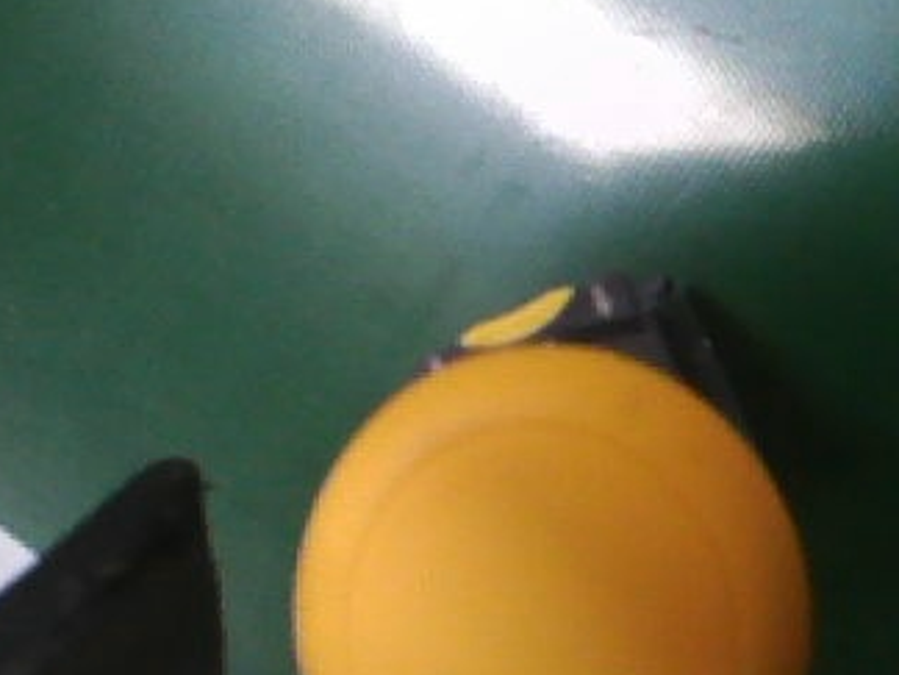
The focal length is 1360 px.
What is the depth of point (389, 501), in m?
0.099
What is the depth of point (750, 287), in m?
0.172
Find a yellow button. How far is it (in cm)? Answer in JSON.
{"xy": [556, 618], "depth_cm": 9.5}
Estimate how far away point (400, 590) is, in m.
0.097
